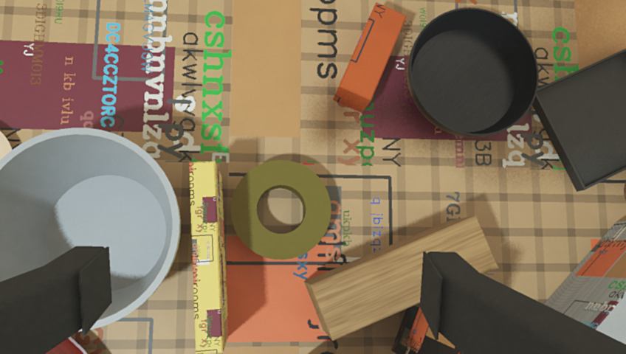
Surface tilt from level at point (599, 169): 0 degrees
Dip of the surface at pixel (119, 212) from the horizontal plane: 0 degrees
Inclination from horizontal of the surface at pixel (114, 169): 72 degrees
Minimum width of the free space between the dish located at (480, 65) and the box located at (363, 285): 56 mm
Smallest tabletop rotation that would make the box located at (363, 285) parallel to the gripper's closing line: 23 degrees
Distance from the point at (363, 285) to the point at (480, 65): 187 mm
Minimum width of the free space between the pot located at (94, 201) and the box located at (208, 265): 6 mm
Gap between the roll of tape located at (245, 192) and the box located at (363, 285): 17 mm
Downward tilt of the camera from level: 80 degrees
